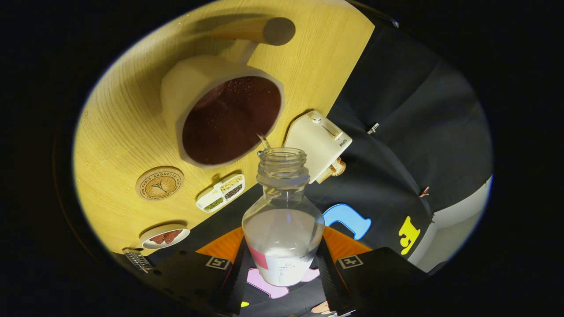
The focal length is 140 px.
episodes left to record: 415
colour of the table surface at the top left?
light yellowish wood
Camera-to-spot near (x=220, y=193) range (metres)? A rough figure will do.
roughly 0.35 meters
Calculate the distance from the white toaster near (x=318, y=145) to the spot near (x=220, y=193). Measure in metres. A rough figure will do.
roughly 0.29 meters
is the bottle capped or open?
open, no cap
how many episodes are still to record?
415 episodes
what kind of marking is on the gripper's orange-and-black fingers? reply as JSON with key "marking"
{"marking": "black and white square tags"}
